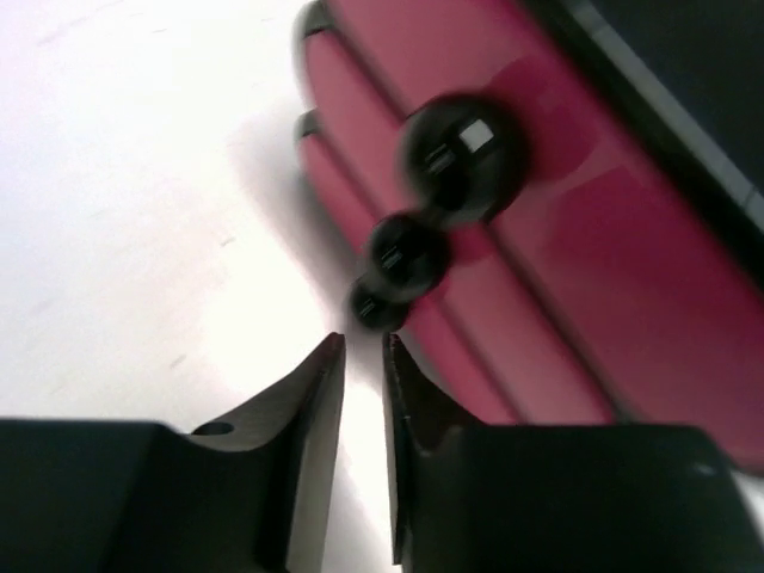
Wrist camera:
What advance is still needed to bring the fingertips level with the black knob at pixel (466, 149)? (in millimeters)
7 mm
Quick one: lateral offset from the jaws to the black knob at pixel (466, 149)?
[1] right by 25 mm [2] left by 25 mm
1
